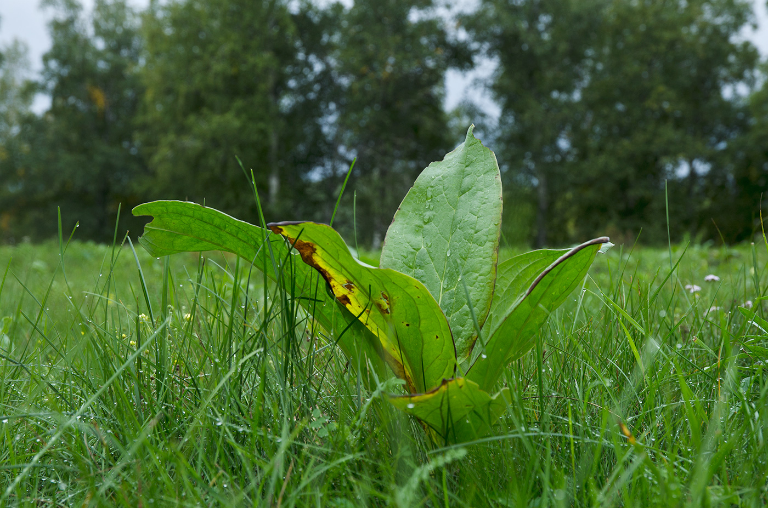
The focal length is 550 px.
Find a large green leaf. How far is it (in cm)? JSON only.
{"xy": [253, 247], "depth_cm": 42.0}
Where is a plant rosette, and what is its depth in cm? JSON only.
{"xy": [409, 289], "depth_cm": 38.5}
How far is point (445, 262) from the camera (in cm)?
43.5
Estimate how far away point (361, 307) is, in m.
0.41
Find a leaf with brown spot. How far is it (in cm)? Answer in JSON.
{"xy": [382, 306], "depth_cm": 39.8}
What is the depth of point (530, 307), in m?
0.39
